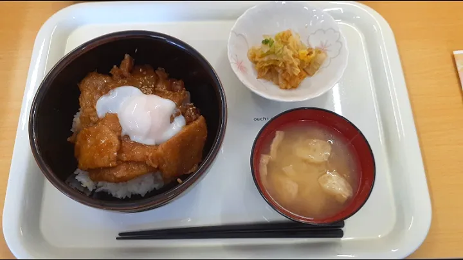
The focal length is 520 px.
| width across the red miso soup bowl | 0.116 metres |
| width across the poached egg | 0.045 metres |
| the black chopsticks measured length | 0.204 metres |
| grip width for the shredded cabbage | 0.078 metres |
